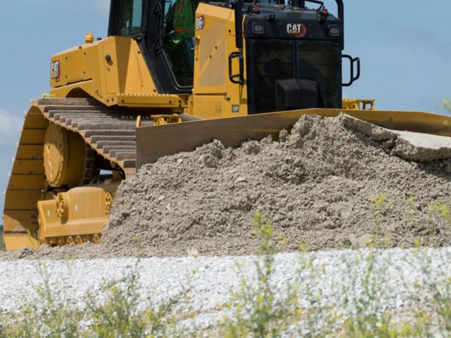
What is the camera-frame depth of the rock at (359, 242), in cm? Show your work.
Opposite edges: (348, 239), (373, 239)
Physical size parallel to the image plane ≈ 20.3 cm
Size in pixels = 373 − 348 = 25 px
Focal length ≈ 1920 px
Depth = focal length × physical size ÷ size in pixels = 1920 × 20.3 ÷ 25 = 1559.0 cm
